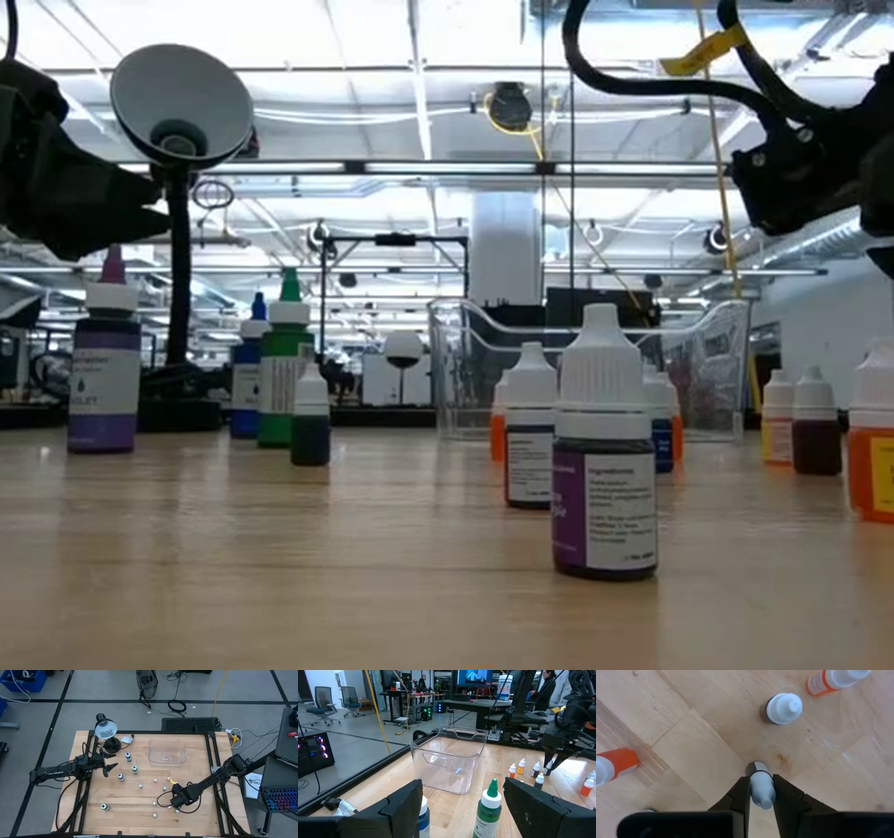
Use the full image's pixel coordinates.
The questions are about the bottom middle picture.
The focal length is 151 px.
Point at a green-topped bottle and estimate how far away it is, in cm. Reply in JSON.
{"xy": [489, 809], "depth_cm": 21.1}
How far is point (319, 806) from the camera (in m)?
0.30
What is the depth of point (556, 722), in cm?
40.6
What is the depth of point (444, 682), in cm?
404.0
